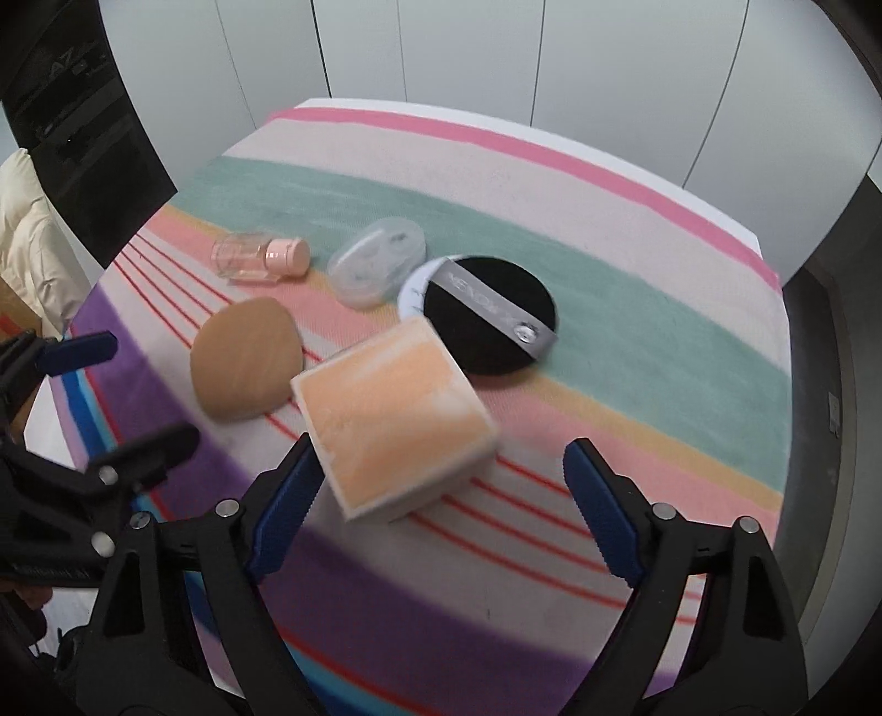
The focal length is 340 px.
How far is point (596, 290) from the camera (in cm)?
17.8
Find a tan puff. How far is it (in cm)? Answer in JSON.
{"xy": [246, 364], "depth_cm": 14.6}
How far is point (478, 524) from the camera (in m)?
0.126
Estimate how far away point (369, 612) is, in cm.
10.8
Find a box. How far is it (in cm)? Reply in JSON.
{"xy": [397, 430], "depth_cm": 9.9}
